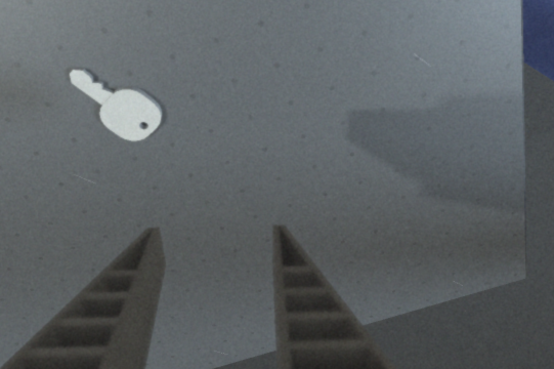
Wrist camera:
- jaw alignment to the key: left: 5 centimeters, then up: 0 centimeters
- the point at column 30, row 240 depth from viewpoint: 22 centimeters
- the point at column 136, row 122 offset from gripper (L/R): left: 4 centimeters
